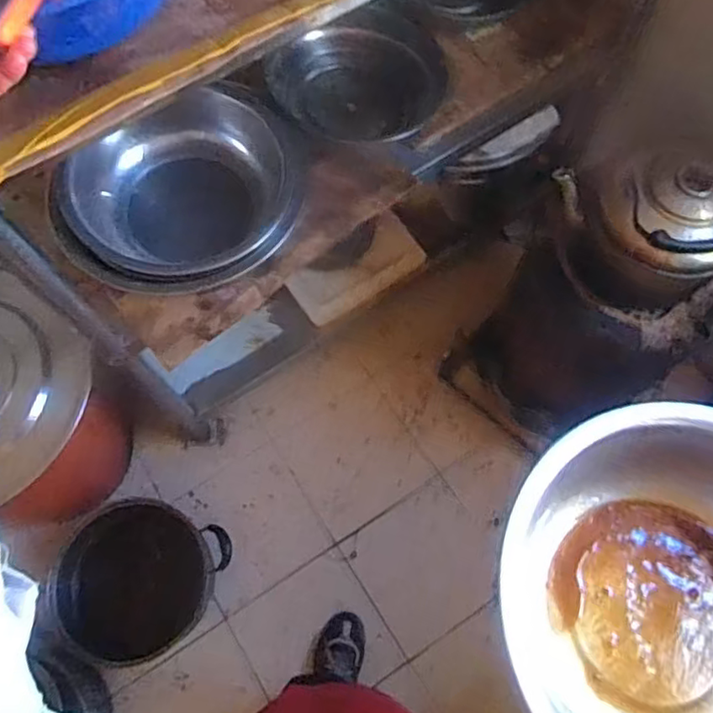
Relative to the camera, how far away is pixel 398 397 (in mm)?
1620

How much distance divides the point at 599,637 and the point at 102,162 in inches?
38.04

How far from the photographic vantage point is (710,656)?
58.0cm

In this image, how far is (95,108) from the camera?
0.602 metres

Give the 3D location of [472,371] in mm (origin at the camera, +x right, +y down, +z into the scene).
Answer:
(301, 38, 1606)

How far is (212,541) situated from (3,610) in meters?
1.107

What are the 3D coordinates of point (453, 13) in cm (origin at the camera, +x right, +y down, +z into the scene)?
(18.9, -66.7, 121.0)

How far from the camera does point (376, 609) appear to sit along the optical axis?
1.442 metres

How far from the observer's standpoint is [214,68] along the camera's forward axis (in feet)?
2.088

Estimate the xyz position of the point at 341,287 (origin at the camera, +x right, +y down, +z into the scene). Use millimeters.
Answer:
(-36, -168, 1500)

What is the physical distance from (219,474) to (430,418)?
0.553 metres

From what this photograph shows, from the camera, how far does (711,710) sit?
0.561m

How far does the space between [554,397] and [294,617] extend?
0.803 m

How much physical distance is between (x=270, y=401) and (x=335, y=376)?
179mm

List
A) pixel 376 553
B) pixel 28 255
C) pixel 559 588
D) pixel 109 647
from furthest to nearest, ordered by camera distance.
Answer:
pixel 376 553, pixel 109 647, pixel 28 255, pixel 559 588

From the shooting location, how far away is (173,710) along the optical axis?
1350mm

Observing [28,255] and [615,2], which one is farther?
[615,2]

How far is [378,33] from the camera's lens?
1.164 meters

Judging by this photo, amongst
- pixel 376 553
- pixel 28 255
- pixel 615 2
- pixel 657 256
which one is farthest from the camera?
pixel 376 553

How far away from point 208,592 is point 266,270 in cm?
77.3

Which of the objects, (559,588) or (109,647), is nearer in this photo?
(559,588)

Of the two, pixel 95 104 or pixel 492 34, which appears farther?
pixel 492 34

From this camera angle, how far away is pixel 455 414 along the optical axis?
159.7cm
